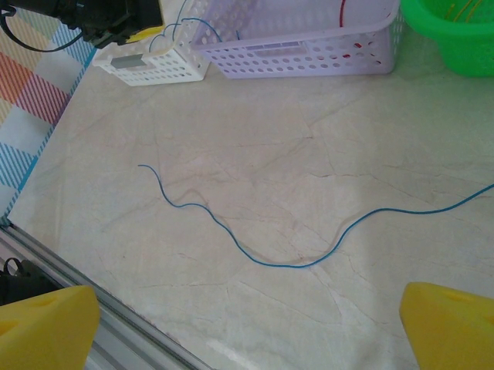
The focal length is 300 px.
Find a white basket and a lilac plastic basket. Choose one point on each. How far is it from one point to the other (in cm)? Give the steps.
White basket: at (170, 63), depth ≈ 44.7 cm
Lilac plastic basket: at (290, 38), depth ≈ 32.0 cm
Offset across the image ≈ 15.9 cm
Depth offset = 44.7 − 32.0 = 12.7 cm
Distance = √(offset across the image² + depth offset²) = √(15.9² + 12.7²) = 20.3 cm
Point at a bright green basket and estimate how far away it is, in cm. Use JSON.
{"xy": [460, 25], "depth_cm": 22.1}
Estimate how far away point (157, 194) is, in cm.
45.2
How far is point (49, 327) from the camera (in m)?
0.07
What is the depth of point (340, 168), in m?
0.33
